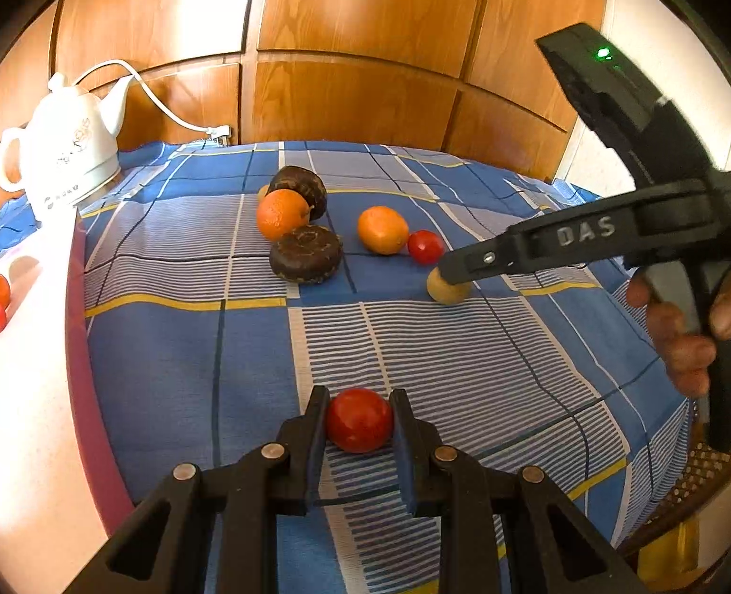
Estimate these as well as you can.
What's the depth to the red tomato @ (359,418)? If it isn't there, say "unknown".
Approximately 3.9 inches.
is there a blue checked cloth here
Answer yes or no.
Yes
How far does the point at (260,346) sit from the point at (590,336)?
They're about 9.8 inches apart.
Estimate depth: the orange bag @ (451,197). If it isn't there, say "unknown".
unknown
